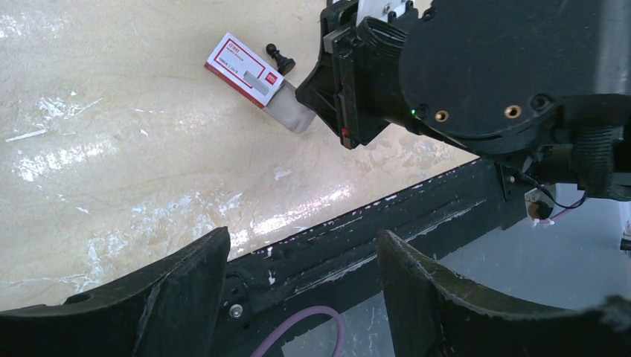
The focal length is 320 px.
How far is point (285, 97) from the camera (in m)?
0.340
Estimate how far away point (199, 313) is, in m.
0.109
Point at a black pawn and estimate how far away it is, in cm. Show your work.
Pixel: (286, 63)
Opposite edges: (266, 46), (290, 70)
Apparent size = √((290 - 266)² + (70 - 46)²) = 34 px
Actual size ≈ 3.4 cm
Depth = focal length × actual size / apparent size = 320 × 3.4 / 34 = 32.0 cm
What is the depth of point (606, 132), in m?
0.118
